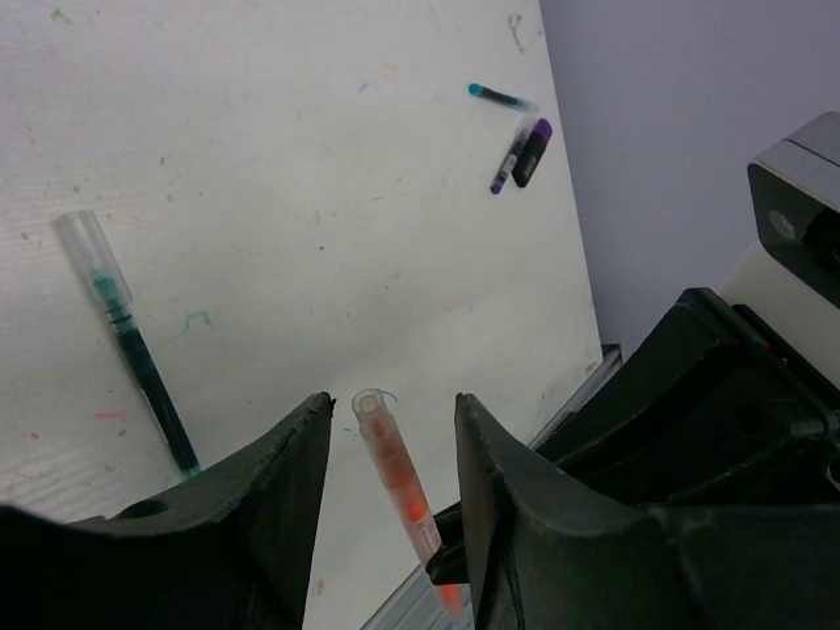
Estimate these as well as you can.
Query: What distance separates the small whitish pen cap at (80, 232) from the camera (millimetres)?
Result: Its depth is about 224 millimetres.
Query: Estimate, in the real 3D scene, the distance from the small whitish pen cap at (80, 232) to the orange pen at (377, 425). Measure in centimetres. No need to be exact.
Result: It's about 18 centimetres.
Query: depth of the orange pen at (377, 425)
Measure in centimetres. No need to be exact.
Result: Estimated at 14 centimetres.
